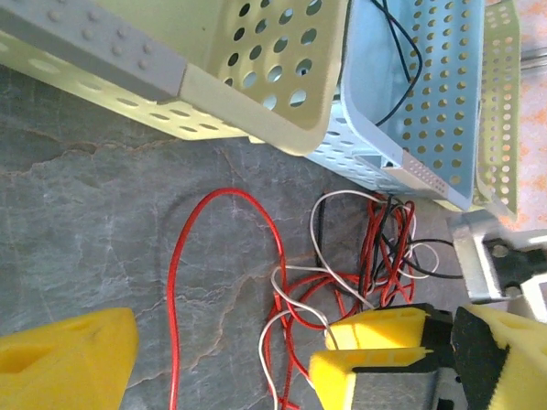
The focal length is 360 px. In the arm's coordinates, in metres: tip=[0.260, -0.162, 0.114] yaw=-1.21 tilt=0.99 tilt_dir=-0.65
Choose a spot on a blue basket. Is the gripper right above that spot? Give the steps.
Blue basket: pixel (438, 16)
Going straight down, the gripper lands at: (110, 274)
Offset right in the picture: about 0.297 m
Offset up in the picture: about 0.211 m
Picture right, in the arm's axes = (cos(yaw), sin(yaw)) = (cos(-1.21), sin(-1.21)) = (0.353, -0.936)
Picture up, in the arm's axes = (-sin(yaw), cos(yaw)) = (0.936, 0.353)
Move = offset right * picture right + offset up * picture up = 0.297 * (0.353, -0.936) + 0.211 * (0.936, 0.353) = (0.302, -0.204) m
New position = tip + move = (0.260, -0.162) + (0.302, -0.204) = (0.562, -0.366) m
Length of the move = sqrt(0.302^2 + (-0.204)^2) = 0.364 m
Lined up (within 0.02 m)? 0.364 >= 0.02, so no
